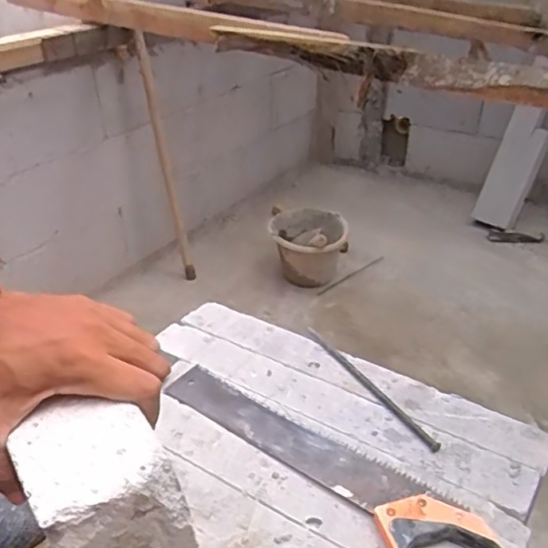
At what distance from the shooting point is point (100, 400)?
36.6 cm

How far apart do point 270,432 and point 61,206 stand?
1.042 metres

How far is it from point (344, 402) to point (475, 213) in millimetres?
1402

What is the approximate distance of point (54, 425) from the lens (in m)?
0.356

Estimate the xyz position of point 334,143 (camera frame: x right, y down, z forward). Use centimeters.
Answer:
(24.6, -52.1, 242.1)

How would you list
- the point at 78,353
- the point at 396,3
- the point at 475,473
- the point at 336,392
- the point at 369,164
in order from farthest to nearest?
the point at 369,164, the point at 396,3, the point at 336,392, the point at 475,473, the point at 78,353

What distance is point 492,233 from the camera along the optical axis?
1944mm

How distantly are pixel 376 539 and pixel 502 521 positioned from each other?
0.493 feet

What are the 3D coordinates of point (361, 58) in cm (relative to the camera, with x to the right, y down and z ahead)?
(15.9, -38.7, 109.4)

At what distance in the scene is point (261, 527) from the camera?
0.654m

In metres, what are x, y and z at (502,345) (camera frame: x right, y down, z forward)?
(0.589, 0.186, 1.502)

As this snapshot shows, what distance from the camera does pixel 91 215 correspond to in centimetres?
162.9

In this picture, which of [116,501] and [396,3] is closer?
[116,501]

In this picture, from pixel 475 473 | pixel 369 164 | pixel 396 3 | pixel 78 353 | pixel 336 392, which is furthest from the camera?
pixel 369 164

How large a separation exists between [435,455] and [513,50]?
1.014 meters

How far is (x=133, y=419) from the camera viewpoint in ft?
1.178

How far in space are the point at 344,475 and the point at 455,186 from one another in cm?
170.6

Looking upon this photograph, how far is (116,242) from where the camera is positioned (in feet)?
5.530

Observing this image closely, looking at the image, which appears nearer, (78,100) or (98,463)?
(98,463)

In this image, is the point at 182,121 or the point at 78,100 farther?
the point at 182,121

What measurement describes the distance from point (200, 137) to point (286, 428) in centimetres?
126.3

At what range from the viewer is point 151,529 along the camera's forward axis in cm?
34.0

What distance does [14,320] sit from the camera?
1.225 ft
